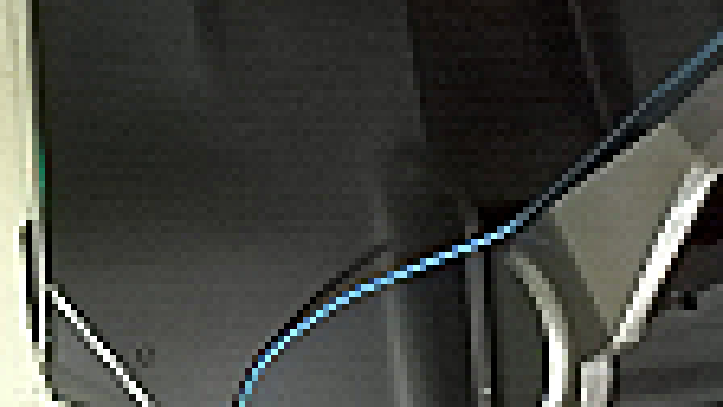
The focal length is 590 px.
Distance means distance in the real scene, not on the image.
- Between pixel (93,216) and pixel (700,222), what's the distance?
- 300 mm
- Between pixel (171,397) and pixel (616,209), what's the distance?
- 244 mm
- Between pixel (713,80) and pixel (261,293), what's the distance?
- 243 mm
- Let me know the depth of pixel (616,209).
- 277 mm
